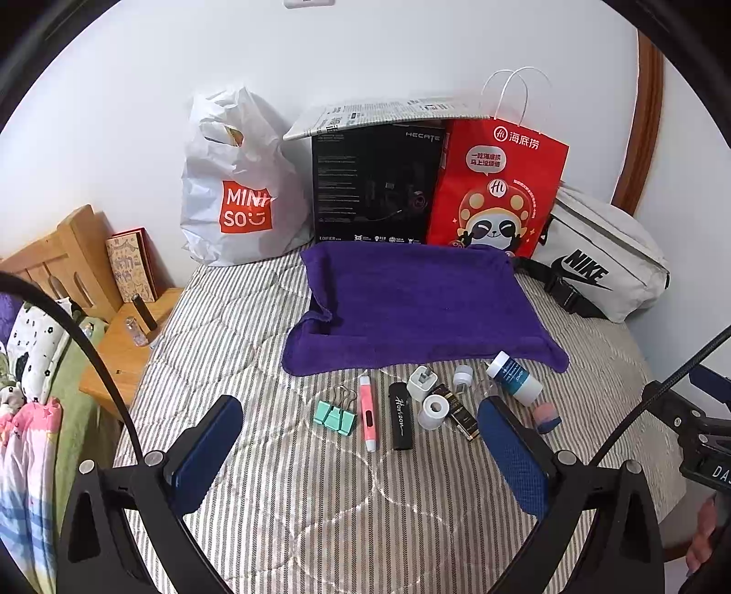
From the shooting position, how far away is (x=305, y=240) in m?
0.51

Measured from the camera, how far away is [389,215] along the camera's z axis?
18.51 inches

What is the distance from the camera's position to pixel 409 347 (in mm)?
326

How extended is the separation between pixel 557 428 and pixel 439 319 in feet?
0.76

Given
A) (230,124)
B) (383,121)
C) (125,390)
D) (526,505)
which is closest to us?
(526,505)

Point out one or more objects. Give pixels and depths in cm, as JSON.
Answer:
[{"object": "Miniso bag", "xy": [238, 192], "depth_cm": 36.3}, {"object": "tape roll", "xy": [433, 410], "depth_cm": 28.0}, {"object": "black lighter", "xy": [401, 418], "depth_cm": 28.4}, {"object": "pink pen", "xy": [367, 411], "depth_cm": 28.4}, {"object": "purple towel", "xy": [421, 306], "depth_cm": 40.8}, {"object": "green binder clip", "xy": [336, 414], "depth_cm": 28.2}]

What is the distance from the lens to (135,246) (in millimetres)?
549

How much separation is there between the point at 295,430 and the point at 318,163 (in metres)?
0.39

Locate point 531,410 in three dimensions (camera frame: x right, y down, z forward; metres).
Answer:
(0.218, 0.119, 0.299)

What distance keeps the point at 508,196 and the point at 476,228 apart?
8.6cm

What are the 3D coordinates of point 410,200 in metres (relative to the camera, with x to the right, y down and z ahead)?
(0.084, -0.200, 0.449)

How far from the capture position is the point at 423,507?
0.735 feet

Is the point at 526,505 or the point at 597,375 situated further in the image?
the point at 597,375

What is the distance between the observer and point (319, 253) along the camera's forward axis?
43.6cm

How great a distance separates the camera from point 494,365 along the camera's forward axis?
314mm

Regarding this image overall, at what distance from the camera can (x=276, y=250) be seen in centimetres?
46.6

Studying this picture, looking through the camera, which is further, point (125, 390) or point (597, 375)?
point (125, 390)

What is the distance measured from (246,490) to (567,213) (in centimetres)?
65.8
